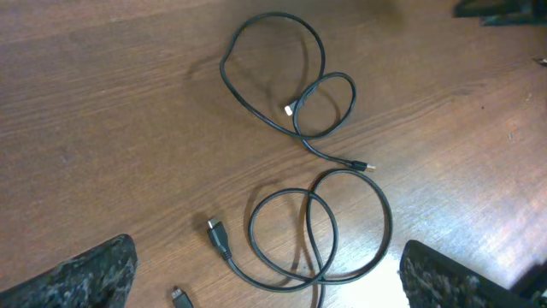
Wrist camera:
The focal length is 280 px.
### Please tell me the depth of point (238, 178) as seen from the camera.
Looks like 34.8 cm.

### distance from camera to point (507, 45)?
The depth is 57.0 cm.

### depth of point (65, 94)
Roughly 31.0 cm.

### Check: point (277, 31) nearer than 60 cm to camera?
yes

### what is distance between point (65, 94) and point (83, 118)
Looks like 3.4 cm.

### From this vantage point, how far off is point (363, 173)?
Depth: 40.4 cm.

